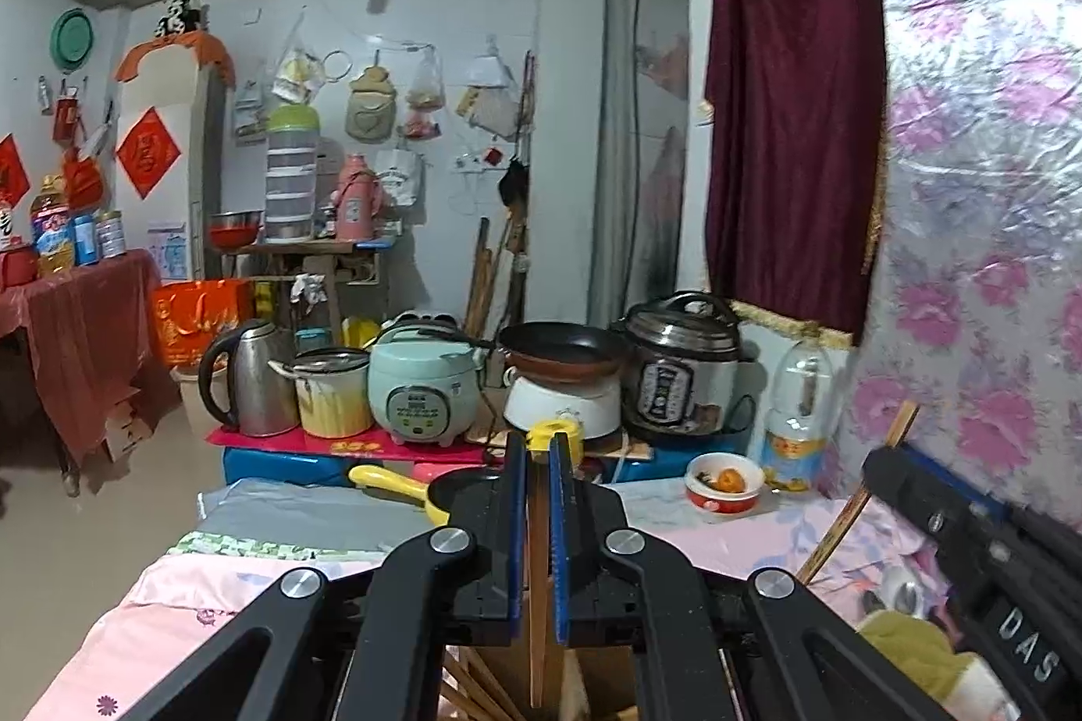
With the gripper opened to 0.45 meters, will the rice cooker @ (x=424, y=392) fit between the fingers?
Yes
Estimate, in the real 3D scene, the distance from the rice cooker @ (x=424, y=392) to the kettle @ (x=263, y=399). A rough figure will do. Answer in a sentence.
Measured in 3D, the distance from the rice cooker @ (x=424, y=392) to the kettle @ (x=263, y=399) is 0.34 meters.
